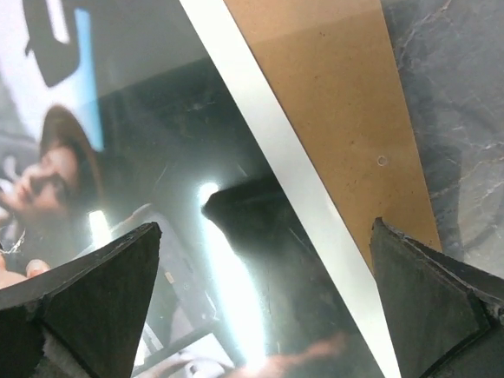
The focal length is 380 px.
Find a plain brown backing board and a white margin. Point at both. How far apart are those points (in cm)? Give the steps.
Plain brown backing board: at (309, 21), depth ≈ 15.1 cm
White margin: at (296, 160), depth ≈ 16.1 cm
Offset across the image ≈ 5.5 cm
Depth offset = 16.1 − 15.1 = 1.0 cm
Total distance = √(offset across the image² + depth offset²) = √(5.5² + 1.0²) = 5.6 cm
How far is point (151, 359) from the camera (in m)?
0.199
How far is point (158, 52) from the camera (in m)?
0.170
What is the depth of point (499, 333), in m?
0.067
